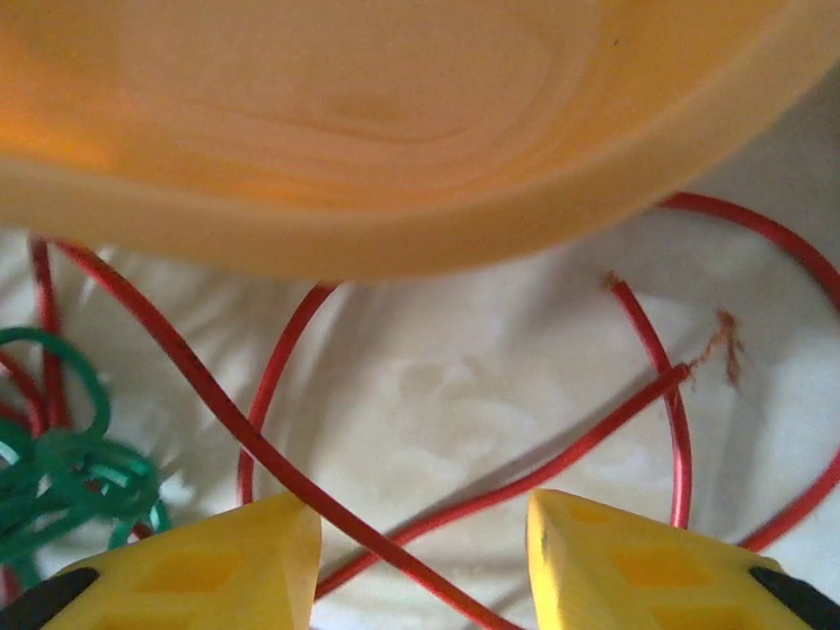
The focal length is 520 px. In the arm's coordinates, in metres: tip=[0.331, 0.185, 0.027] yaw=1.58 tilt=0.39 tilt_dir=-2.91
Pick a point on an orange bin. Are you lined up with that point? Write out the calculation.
Orange bin: pixel (395, 118)
Where the gripper would land: (430, 480)
Gap right in the picture ≈ -0.006 m
Gap up in the picture ≈ 0.073 m
Picture right, in the arm's axes = (cos(yaw), sin(yaw)) = (cos(1.58), sin(1.58)) = (-0.009, 1.000)
Picture up, in the arm's axes = (-sin(yaw), cos(yaw)) = (-1.000, -0.009)
Move = gap right * picture right + gap up * picture up = -0.006 * (-0.009, 1.000) + 0.073 * (-1.000, -0.009) = (-0.073, -0.007) m
Target = tip + move = (0.331, 0.185) + (-0.073, -0.007) = (0.258, 0.178) m
Length of the move = sqrt((-0.073)^2 + (-0.007)^2) = 0.073 m
Lined up (within 0.02 m)? 0.073 >= 0.02, so no
